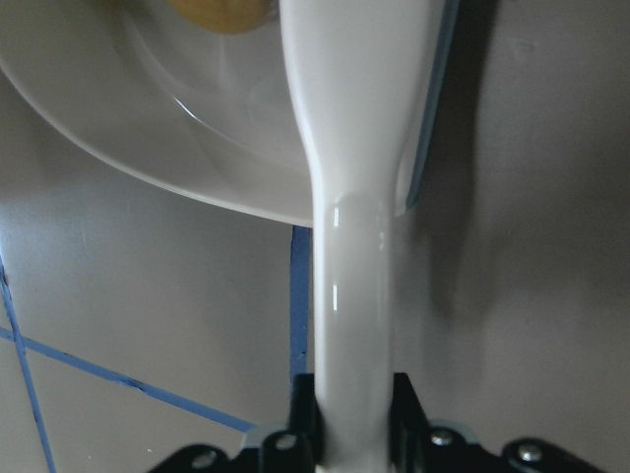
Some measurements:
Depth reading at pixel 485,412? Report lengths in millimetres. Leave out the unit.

208

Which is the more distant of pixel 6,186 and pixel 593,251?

pixel 6,186

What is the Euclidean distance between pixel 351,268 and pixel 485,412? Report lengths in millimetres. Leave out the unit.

126

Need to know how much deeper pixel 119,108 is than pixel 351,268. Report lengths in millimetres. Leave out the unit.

68

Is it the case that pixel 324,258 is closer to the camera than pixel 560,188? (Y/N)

Y.

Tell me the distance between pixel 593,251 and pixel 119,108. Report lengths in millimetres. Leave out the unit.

197

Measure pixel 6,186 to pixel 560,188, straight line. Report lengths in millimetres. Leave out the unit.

312

